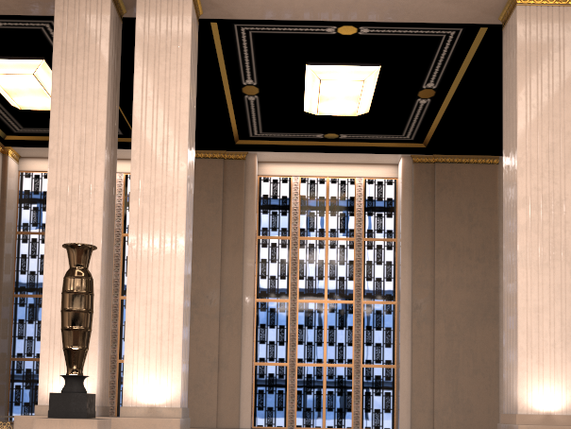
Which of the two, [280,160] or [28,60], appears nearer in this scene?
[28,60]

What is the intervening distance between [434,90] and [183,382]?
7.13 m

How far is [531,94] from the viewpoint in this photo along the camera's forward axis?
1065 cm

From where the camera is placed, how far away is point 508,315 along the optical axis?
34.3ft

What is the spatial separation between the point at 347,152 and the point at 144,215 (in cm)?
778

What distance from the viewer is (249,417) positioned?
16335mm

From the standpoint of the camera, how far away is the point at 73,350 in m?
8.58

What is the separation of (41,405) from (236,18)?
18.9 feet

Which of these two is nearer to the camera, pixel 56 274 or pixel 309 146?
pixel 56 274

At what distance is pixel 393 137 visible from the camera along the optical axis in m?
16.9

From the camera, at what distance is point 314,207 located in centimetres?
1791

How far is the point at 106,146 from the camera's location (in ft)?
34.7

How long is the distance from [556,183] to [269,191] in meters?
8.46

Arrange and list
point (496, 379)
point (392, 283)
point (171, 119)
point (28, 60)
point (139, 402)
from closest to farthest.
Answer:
point (139, 402) < point (171, 119) < point (28, 60) < point (496, 379) < point (392, 283)

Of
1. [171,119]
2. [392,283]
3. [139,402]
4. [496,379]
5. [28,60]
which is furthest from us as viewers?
[392,283]

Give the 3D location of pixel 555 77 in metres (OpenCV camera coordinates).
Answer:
(3.36, -1.67, 10.70)

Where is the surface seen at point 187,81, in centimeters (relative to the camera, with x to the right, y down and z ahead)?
(-122, -162, 1071)

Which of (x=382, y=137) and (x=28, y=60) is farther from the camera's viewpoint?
(x=382, y=137)

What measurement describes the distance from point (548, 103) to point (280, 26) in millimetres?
3969

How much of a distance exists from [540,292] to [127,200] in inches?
404

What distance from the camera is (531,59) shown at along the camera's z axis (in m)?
10.8

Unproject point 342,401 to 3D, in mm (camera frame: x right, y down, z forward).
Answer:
(1181, 3859, 16965)

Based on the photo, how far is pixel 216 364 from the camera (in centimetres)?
1650
